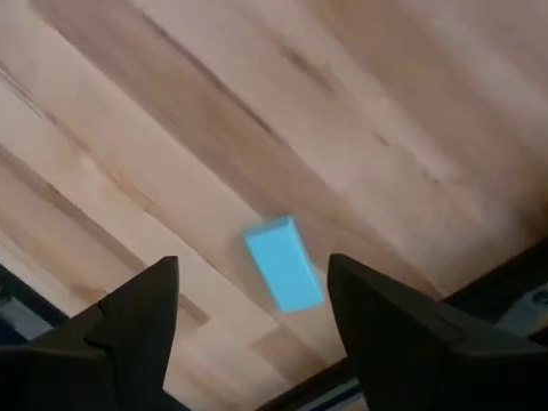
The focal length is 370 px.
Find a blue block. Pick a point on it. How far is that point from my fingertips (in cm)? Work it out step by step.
Where the fingertips would meet: at (258, 269), depth ≈ 10.9 cm
Blue block: at (275, 244), depth ≈ 22.8 cm
Ahead = object depth − fingertip depth = 22.8 − 10.9 = 11.9 cm
Right of the fingertips ≈ 2.2 cm
Down from the fingertips ≈ 0.5 cm
Total distance = √(ahead² + right² + down²) = √(11.9² + 2.2² + 0.5²) = 12.1 cm
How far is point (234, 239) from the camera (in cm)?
24.7
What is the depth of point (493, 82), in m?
0.184
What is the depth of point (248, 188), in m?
0.231
